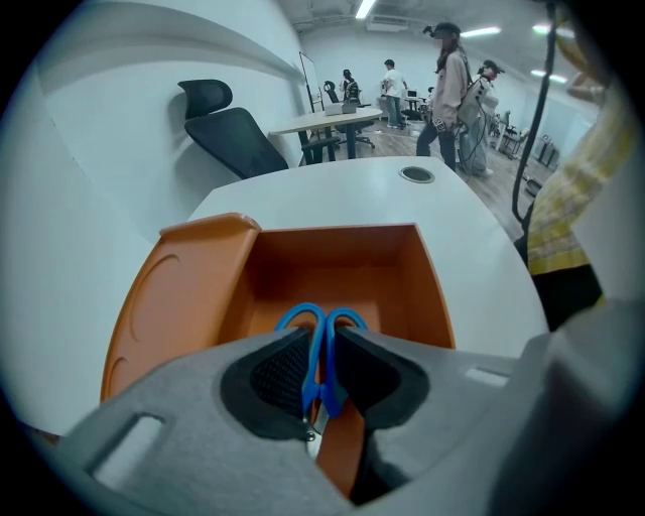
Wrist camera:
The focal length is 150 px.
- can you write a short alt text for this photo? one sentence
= a gripper holds blue-handled scissors over an open orange-brown box on a white table, with people in the room behind.
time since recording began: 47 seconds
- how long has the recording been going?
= 47 seconds
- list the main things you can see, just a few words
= scissors, open box, white tables, office chair, people
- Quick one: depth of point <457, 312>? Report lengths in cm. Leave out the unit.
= 10.6
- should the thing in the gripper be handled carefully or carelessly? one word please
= carefully
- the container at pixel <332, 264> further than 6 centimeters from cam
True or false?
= true
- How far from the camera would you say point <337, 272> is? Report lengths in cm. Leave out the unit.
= 14.0
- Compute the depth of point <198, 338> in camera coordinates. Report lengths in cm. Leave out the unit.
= 6.6
